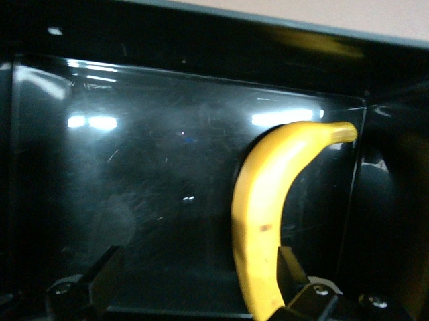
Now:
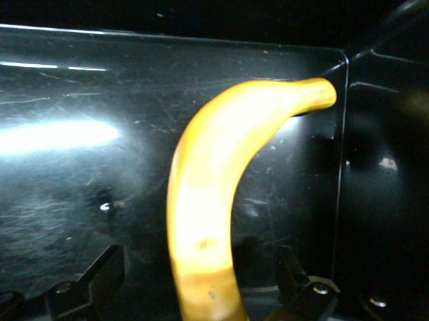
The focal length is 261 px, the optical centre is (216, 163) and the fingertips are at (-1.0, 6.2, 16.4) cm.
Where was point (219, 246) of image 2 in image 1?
[273, 230]
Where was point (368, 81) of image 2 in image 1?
[379, 124]
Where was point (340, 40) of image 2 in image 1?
[364, 95]
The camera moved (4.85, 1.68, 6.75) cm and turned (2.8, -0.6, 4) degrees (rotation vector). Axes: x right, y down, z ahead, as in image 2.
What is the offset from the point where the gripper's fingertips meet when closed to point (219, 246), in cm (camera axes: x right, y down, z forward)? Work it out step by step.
Match in image 1: (273, 230)
Lens distortion: small
Corrected for the turn = (273, 230) rotated by (-2.8, 0.6, -4) degrees = (282, 240)
Parallax in x = 282 - 219 = 63 px
Pixels from centre = 282 - 216 = 66 px
Depth = (focal length * move right - pixels from centre * move ahead) / parallax = (261 * 4.85 - 66 * 6.75) / 63 = (1265.85 - 445.5) / 63 = 820.35 / 63 = 13.0 cm
Right of the camera = (x - centre x) * depth / focal length = (219 - 216) * 13.0 / 261 = 0.1 cm
Down from the camera = (y - centre y) * depth / focal length = (246 - 163) * 13.0 / 261 = 4.1 cm
From the fingertips = (right, down, depth) - fingertips = (0.1, 4.1, 13.0) - (-1.0, 6.2, 16.4) = (1.1, -2.1, -3.4) cm
Would the fingertips close on that exact spot? no
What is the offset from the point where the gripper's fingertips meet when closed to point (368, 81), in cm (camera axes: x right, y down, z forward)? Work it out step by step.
Match in image 1: (379, 124)
Lens distortion: small
Corrected for the turn = (379, 124) rotated by (-2.8, 0.6, -4) degrees = (379, 125)
Parallax in y = 125 - 81 = 44 px
Pixels from centre = 125 - 163 = -38 px
Depth = (focal length * move down - pixels from centre * move ahead) / parallax = (261 * 1.68 - (-38) * 6.75) / 44 = (438.48 - (-256.5)) / 44 = 694.98 / 44 = 15.8 cm
Right of the camera = (x - centre x) * depth / focal length = (368 - 216) * 15.8 / 261 = 9.2 cm
Down from the camera = (y - centre y) * depth / focal length = (81 - 163) * 15.8 / 261 = -5.0 cm
From the fingertips = (right, down, depth) - fingertips = (9.2, -5.0, 15.8) - (-1.0, 6.2, 16.4) = (10.2, -11.2, -0.6) cm
Would the fingertips close on that exact spot? no
